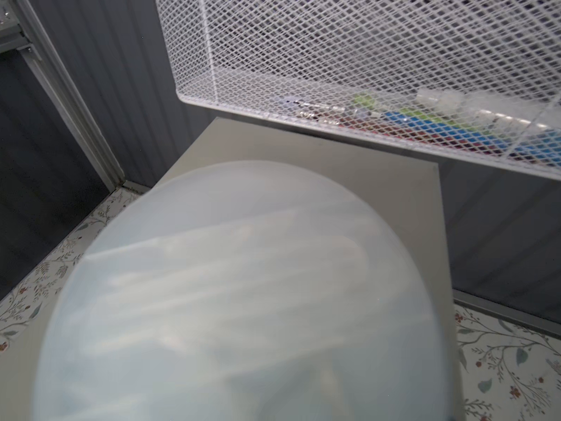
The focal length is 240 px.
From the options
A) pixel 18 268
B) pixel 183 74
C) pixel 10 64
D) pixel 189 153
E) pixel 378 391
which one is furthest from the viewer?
pixel 18 268

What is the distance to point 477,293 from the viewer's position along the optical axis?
0.537 meters

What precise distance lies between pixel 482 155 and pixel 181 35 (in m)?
0.285

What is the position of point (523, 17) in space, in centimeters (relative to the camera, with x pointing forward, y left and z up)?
(15.4, -14.0, 10.5)

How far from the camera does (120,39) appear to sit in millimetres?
378

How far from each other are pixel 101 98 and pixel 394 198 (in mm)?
623

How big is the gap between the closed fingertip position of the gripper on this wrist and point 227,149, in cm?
15.9

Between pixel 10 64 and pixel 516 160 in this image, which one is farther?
pixel 10 64

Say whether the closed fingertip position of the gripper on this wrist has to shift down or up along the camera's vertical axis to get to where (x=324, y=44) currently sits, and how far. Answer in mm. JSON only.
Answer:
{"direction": "up", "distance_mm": 171}

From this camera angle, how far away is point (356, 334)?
0.115 meters

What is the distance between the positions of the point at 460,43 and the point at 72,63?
0.653 m

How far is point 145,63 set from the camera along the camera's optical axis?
1.305 ft

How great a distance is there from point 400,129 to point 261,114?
13.2cm

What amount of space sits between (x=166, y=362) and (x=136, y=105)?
21.57 inches

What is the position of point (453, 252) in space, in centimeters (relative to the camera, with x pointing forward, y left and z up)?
(48.2, -31.6, -7.3)

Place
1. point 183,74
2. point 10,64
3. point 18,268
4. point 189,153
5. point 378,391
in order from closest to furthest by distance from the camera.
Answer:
point 378,391, point 189,153, point 183,74, point 10,64, point 18,268

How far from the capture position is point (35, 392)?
0.323 ft

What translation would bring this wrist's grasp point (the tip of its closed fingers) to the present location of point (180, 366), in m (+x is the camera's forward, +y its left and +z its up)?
(0.003, 0.030, -0.014)

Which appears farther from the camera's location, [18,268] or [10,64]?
[18,268]

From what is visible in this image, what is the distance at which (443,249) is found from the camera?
0.522ft

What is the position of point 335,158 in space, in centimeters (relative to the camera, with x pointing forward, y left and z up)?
(20.7, -4.5, 4.2)

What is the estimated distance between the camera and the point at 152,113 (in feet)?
1.557

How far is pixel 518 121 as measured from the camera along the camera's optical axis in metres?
0.200

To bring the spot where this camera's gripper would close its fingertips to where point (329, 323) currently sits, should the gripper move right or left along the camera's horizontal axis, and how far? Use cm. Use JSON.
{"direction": "right", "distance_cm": 3.5}

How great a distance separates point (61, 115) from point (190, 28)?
21.33 inches

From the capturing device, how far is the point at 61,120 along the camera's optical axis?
1.673 feet

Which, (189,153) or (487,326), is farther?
(487,326)
